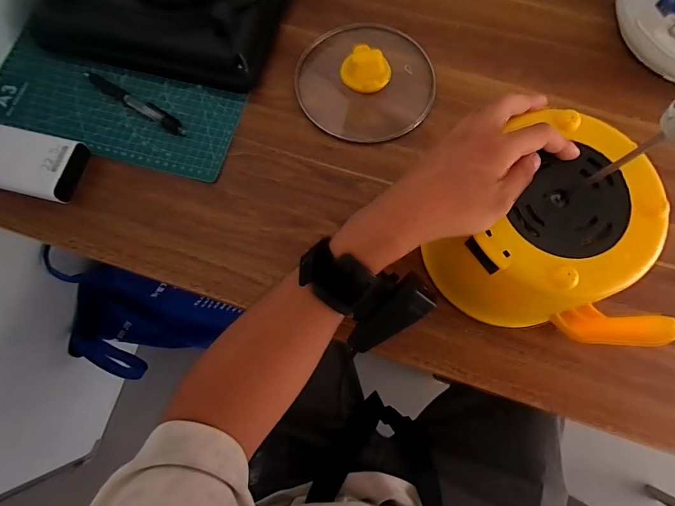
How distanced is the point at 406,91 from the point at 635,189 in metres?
0.258

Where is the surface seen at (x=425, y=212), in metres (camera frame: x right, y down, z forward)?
(0.059, -0.027, 0.259)

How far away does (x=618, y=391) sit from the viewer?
14.26 inches

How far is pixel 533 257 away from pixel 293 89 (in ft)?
1.080

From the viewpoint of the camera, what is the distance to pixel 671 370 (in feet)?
1.180

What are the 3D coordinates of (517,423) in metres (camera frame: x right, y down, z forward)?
(0.228, 0.215, 0.489)

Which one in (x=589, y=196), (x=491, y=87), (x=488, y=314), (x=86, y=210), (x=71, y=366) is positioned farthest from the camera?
(x=71, y=366)

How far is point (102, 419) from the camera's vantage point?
3.385ft

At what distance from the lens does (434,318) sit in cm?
38.0

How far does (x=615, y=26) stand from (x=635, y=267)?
1.204 ft

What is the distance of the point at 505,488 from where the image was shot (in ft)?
1.526

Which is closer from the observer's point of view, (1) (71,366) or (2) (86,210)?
(2) (86,210)

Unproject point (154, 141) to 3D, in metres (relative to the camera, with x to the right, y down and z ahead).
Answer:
(-0.204, -0.126, 0.440)

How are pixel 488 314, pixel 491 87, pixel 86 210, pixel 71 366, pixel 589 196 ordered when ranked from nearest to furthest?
pixel 589 196
pixel 488 314
pixel 86 210
pixel 491 87
pixel 71 366

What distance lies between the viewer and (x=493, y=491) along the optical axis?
1.522 ft

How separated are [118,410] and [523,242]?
45.82 inches

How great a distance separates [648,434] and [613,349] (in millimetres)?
79

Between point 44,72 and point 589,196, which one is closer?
point 589,196

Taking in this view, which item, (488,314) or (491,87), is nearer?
(488,314)

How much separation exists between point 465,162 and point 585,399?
0.266m

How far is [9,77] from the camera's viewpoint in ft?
1.538

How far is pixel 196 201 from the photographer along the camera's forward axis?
1.365ft

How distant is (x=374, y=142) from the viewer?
0.436m
